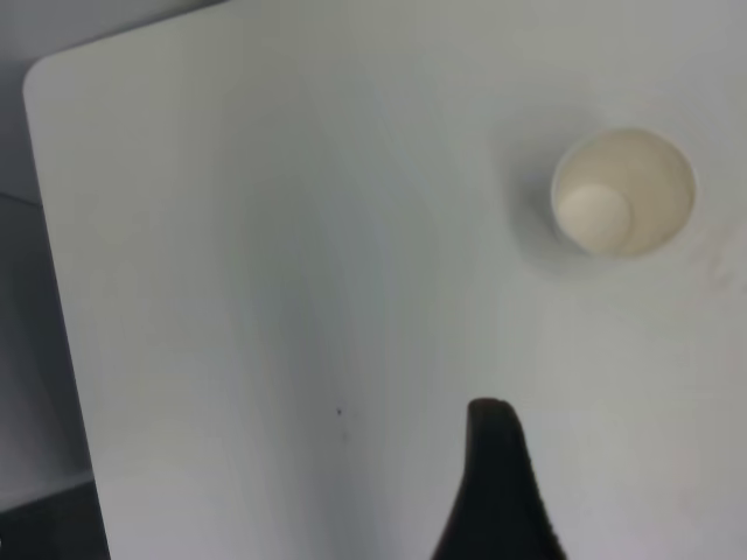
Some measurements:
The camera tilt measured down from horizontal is 80 deg.
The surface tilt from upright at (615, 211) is 89 deg.
